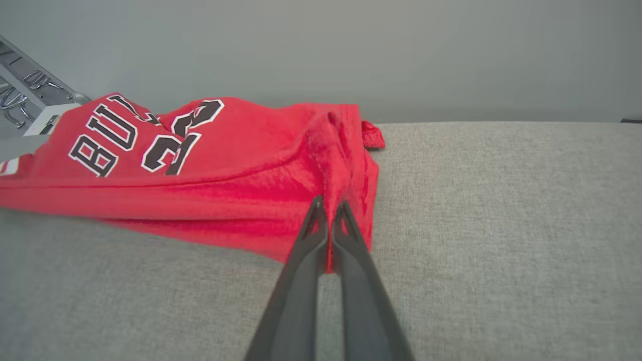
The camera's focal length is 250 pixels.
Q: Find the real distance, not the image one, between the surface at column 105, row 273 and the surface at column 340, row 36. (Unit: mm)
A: Roughly 332 mm in a straight line.
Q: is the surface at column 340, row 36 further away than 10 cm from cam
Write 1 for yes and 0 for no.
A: 1
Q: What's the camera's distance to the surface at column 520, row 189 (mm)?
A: It's roughly 164 mm from the lens.
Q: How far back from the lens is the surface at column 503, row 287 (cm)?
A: That's 13.5 cm.
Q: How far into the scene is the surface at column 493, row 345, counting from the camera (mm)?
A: The surface at column 493, row 345 sits about 122 mm away.
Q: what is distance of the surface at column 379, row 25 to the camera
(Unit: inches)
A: 11.1 in, roughly.
